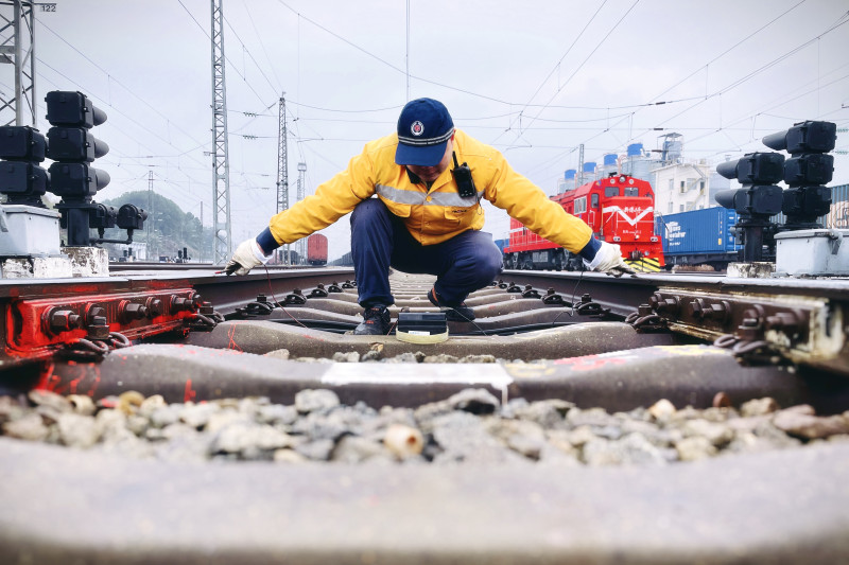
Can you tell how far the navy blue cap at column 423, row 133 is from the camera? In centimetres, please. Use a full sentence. The estimated depth of the navy blue cap at column 423, row 133 from the camera is 192.0 centimetres.
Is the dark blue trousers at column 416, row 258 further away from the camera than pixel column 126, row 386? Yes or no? Yes
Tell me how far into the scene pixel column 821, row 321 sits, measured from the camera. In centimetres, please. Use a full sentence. The estimated depth of pixel column 821, row 321 from the camera is 119.4 centimetres.
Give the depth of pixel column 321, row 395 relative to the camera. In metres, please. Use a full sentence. Relative to the camera, pixel column 321, row 395 sits at a depth of 1.179 metres.
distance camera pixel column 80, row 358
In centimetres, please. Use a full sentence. From the lens, pixel column 80, row 358 is about 129.0 centimetres away.
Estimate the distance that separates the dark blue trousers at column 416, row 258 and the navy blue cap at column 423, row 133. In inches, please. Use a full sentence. The distance of the dark blue trousers at column 416, row 258 from the navy blue cap at column 423, row 133 is about 24.6 inches.
